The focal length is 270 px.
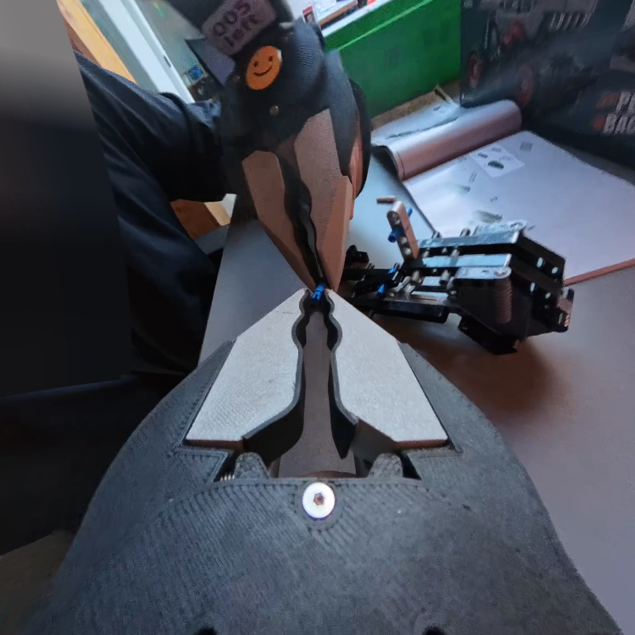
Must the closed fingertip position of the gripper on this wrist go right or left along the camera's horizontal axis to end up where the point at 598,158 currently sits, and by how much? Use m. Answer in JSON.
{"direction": "right", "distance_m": 0.232}

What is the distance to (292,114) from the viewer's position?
15.9 centimetres

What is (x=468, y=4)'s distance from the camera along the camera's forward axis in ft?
0.929

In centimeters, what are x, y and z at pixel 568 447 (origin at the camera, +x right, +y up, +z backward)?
(11.8, -6.1, -12.5)

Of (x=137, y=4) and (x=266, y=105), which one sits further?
(x=137, y=4)

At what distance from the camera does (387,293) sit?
0.638 feet

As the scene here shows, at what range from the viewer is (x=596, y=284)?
16.4cm

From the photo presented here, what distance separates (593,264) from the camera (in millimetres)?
171

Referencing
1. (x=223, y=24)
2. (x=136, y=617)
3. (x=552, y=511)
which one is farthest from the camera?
(x=223, y=24)

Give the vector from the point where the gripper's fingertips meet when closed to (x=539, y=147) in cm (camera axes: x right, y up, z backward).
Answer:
(21.0, 14.7, -9.9)

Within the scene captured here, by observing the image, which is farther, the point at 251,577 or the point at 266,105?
the point at 266,105

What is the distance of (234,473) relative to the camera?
5.9 centimetres

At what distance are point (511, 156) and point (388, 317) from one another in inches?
8.34

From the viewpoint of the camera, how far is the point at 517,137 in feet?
0.885

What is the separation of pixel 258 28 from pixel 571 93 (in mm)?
255

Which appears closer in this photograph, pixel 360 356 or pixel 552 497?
pixel 360 356

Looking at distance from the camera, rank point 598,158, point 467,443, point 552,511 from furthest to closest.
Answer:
point 598,158 > point 552,511 > point 467,443

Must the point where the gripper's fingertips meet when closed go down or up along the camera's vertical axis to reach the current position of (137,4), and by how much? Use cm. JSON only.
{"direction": "up", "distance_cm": 403.5}

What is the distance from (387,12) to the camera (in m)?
0.490

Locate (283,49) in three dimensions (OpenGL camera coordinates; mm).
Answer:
(-20, 158, -157)

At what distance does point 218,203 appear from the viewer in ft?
4.094

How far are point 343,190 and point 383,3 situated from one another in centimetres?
60.8

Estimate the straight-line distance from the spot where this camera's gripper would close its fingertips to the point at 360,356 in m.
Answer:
0.070

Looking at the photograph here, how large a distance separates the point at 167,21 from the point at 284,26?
580.9 cm

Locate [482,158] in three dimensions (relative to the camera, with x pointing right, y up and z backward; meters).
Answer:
(0.169, 0.162, -0.272)

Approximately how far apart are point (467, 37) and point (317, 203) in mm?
342

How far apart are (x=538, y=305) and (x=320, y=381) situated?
134 millimetres
